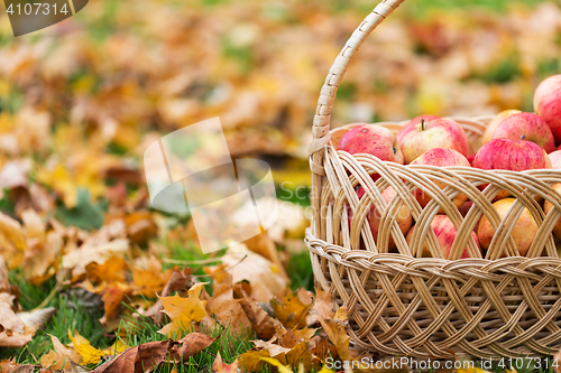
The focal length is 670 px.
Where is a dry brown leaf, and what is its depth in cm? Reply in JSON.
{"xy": [255, 272], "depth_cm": 78.2}
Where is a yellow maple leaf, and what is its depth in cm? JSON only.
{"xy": [183, 311], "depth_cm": 66.3}
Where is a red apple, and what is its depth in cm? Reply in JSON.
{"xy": [512, 156], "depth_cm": 62.0}
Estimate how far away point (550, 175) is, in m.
0.57
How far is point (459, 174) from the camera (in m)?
0.58
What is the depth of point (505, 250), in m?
0.58
